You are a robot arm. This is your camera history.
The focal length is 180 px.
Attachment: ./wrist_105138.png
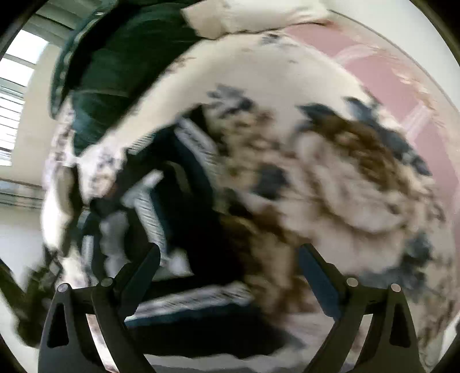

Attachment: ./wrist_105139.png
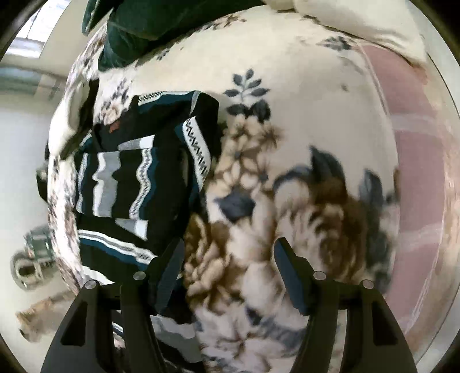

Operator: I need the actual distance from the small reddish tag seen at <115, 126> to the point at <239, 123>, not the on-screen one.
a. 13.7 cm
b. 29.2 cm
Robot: b.
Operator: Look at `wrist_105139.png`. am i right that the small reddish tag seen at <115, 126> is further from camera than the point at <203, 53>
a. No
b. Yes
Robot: b.
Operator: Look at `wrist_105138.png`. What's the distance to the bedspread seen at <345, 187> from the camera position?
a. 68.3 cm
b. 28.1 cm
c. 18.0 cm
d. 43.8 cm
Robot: c.
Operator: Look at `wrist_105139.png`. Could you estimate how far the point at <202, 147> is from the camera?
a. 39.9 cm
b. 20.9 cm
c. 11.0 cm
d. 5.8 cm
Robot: b.
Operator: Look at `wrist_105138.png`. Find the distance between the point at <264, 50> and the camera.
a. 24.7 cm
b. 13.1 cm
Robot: a.
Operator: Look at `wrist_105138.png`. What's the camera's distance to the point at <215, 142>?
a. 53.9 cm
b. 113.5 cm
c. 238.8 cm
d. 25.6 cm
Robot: d.
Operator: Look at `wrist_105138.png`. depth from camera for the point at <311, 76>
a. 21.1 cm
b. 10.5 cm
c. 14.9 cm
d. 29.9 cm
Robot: a.
